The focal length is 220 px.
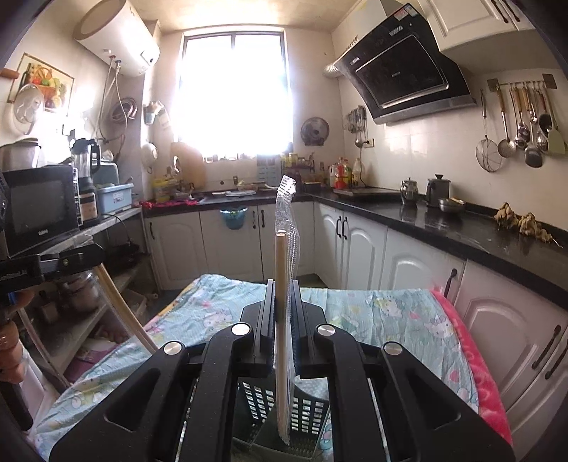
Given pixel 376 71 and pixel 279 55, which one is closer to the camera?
pixel 376 71

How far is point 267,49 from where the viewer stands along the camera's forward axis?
1.759 metres

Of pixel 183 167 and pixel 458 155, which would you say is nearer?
pixel 458 155

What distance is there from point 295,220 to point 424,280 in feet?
3.569

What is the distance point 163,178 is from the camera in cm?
171.6

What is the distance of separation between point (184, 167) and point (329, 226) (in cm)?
137.4

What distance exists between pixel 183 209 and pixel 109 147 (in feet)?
2.934

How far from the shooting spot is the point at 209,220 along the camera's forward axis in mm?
1448

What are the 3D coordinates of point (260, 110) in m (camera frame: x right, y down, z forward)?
(-0.217, -1.212, 1.900)

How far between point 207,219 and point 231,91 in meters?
1.371

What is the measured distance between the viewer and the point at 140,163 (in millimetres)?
1455

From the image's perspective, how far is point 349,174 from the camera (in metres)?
1.758

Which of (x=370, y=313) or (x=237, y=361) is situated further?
(x=370, y=313)

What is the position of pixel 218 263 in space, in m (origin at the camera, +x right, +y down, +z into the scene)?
(-0.466, 0.221, 1.538)

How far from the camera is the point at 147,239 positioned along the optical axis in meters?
1.362

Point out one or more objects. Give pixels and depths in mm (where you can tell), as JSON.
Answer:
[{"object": "clear wrapper", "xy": [282, 256]}, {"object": "microwave", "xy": [38, 210]}, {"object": "basket", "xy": [309, 415], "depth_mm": 187}, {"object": "wall rail", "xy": [524, 82]}]

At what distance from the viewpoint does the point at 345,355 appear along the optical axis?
0.064 meters

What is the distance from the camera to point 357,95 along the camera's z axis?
5.434 feet
